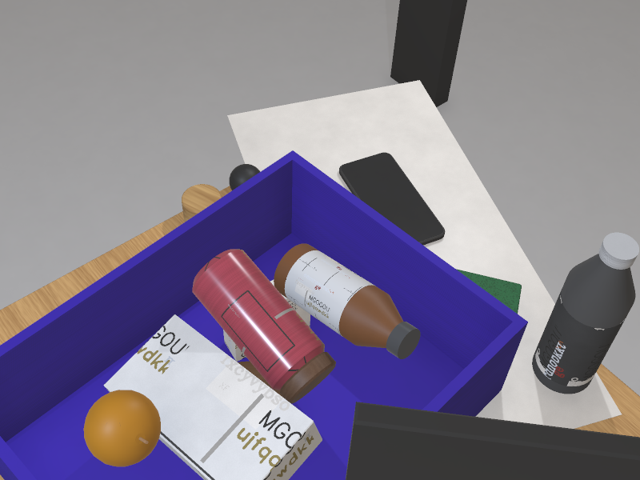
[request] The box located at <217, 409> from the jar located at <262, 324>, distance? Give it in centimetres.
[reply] ~8.1cm
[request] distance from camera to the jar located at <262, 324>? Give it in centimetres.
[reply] ~72.5cm
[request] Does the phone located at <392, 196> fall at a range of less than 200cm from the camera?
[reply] yes
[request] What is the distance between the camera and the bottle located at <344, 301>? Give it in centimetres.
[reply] ~73.3cm
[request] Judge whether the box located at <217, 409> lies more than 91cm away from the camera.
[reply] no
